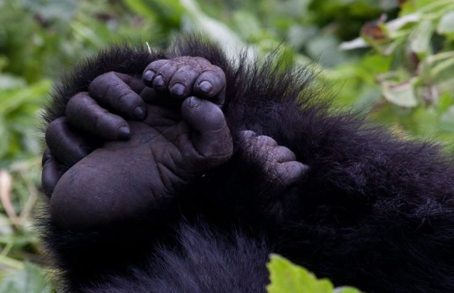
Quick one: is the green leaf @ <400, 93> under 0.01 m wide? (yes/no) No.
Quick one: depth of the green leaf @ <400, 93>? 1.22 m.
